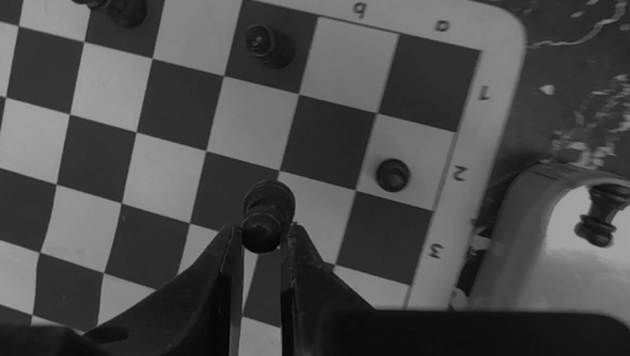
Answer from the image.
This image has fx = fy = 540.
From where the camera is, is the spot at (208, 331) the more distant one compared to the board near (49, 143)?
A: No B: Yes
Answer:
A
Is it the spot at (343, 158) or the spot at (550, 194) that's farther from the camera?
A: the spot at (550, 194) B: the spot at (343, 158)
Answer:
B
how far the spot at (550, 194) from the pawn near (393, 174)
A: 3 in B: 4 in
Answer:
A
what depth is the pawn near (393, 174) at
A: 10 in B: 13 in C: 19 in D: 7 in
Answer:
A
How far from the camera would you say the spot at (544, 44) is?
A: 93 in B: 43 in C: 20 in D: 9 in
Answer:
D
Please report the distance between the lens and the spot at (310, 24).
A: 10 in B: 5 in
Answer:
A
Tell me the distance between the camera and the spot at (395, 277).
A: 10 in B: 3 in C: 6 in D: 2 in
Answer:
A
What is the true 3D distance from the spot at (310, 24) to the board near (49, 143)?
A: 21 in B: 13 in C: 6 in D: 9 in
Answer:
C
